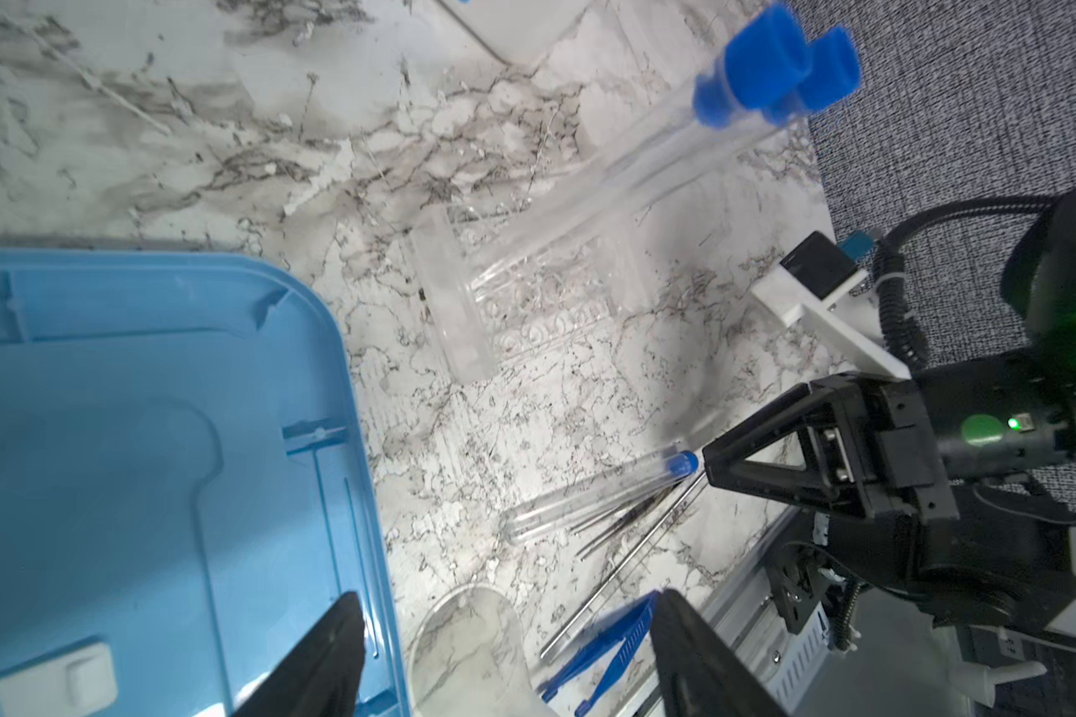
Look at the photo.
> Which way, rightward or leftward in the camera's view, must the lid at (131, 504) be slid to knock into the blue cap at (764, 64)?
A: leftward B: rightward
B: rightward
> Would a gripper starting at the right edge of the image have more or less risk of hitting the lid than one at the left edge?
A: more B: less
B: less
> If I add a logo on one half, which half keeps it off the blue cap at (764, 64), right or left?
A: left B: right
A: left
